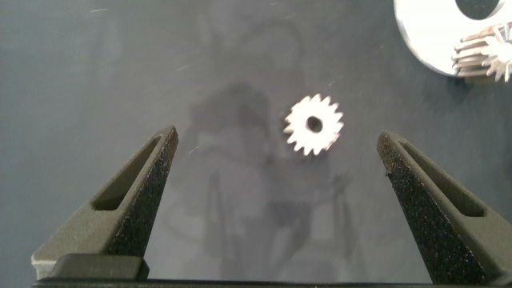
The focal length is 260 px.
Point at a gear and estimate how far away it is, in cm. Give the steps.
Pixel: (314, 118)
Edge pixels: (296, 142), (335, 103)
Apparent size = sqrt((335 - 296)**2 + (142 - 103)**2) = 55 px
True size ~ 4.2 cm
Depth = focal length * true size / apparent size = 260 * 4.2 / 55 = 19.9 cm
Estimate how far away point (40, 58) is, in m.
0.185
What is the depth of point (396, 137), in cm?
11.7
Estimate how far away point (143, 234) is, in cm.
8.8
